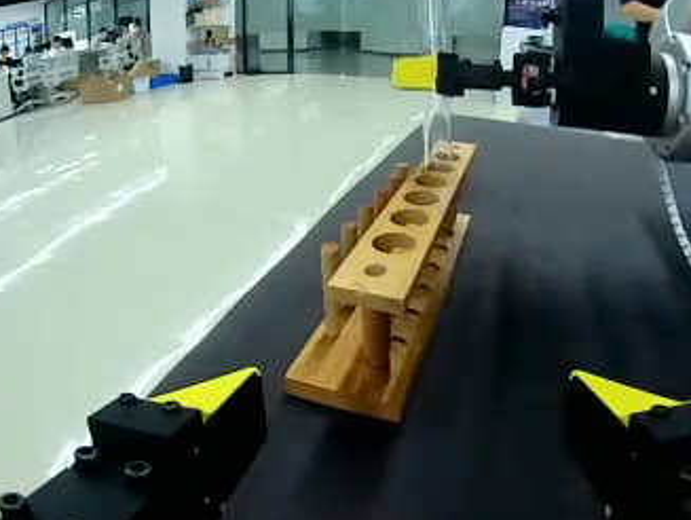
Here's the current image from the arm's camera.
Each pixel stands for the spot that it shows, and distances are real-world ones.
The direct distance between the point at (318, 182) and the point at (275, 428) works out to 104.0 in.
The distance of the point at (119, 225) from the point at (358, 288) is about 104.0 in.
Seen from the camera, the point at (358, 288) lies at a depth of 8.0 in.
